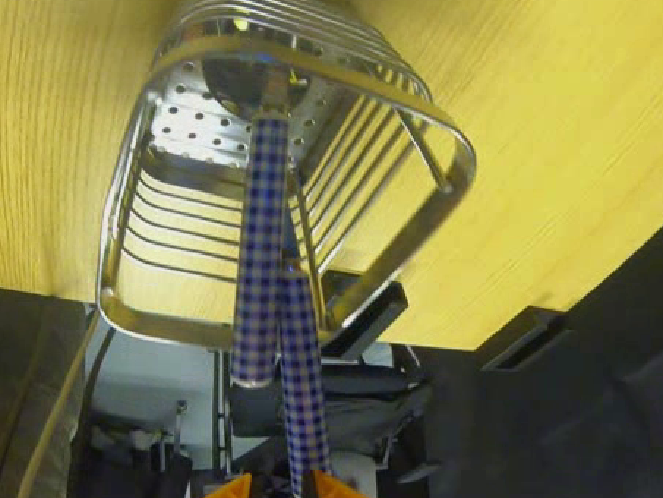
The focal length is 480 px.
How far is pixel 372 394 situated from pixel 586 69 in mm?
966

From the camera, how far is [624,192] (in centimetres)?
27.1

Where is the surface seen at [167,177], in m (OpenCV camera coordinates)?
(-0.071, -0.037, 0.199)

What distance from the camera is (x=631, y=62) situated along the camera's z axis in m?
0.194

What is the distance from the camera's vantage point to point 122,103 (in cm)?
18.7

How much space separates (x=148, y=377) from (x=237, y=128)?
1346mm

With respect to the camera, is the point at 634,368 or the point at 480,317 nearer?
the point at 480,317

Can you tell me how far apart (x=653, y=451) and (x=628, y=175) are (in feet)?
1.948

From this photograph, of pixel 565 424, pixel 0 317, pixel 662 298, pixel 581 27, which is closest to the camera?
pixel 581 27

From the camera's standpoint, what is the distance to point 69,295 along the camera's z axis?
272 millimetres

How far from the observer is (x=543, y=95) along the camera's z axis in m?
0.211

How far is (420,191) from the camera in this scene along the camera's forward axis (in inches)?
9.97

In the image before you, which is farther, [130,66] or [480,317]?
[480,317]

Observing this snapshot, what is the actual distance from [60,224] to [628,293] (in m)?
0.800

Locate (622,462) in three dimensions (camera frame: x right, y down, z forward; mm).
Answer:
(484, 375, 599)

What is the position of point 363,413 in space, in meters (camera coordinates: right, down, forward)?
(0.074, 0.399, 0.964)

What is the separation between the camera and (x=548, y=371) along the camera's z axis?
0.806 metres

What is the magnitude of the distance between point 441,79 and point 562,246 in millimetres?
175

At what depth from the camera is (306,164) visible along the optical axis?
223 millimetres

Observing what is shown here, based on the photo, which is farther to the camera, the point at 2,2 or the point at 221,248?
the point at 221,248

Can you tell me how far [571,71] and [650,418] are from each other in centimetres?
67.5

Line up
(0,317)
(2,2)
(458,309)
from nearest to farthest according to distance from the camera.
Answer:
(2,2) < (458,309) < (0,317)

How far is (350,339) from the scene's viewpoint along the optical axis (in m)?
0.330
